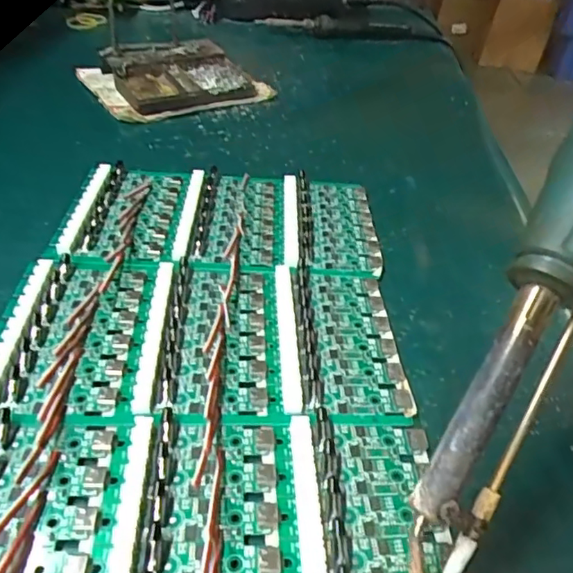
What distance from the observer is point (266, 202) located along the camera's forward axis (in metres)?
0.36

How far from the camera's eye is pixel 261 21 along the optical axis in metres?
0.64

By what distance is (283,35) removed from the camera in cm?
64.6

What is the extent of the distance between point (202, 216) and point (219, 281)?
5.9 centimetres

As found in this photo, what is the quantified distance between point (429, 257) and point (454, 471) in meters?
0.19

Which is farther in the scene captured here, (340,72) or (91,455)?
(340,72)

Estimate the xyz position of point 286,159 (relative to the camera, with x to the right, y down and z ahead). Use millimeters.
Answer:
(0, -97, 415)

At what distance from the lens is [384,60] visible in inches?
24.89

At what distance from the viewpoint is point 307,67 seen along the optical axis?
1.897 feet

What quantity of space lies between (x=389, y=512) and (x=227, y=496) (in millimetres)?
61

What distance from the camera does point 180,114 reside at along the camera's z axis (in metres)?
0.46

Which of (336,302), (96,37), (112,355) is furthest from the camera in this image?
(96,37)

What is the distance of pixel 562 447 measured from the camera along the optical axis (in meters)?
0.23

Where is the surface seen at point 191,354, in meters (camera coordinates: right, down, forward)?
(-0.045, 0.032, 0.255)

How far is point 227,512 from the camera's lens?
198mm

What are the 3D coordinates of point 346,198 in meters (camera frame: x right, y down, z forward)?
(0.041, -0.061, 0.373)

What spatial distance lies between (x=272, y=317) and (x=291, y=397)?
54 millimetres

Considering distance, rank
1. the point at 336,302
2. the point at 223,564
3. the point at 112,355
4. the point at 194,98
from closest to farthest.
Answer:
the point at 223,564
the point at 112,355
the point at 336,302
the point at 194,98

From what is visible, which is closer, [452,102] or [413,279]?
[413,279]

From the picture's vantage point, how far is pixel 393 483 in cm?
21.3

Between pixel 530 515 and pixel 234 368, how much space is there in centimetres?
13.3

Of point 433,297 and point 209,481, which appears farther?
point 433,297

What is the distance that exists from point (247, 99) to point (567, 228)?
37.0 cm
